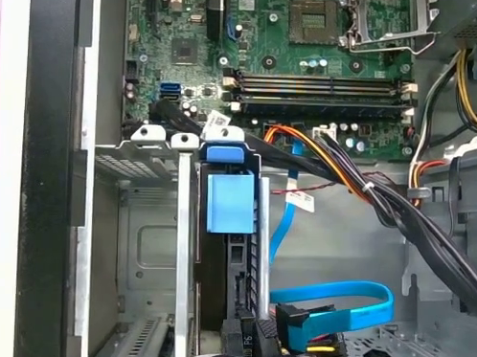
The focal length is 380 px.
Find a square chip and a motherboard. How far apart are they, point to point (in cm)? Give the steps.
Square chip: pixel (183, 47), depth ≈ 31.7 cm
Motherboard: pixel (238, 37), depth ≈ 32.1 cm
Gap across the image ≈ 4.8 cm
Depth gap = 32.1 − 31.7 = 0.4 cm
Total distance = √(gap across the image² + depth gap²) = √(4.8² + 0.4²) = 4.8 cm
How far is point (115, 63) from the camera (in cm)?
27.9
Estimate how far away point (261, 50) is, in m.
0.322
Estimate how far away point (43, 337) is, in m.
0.147
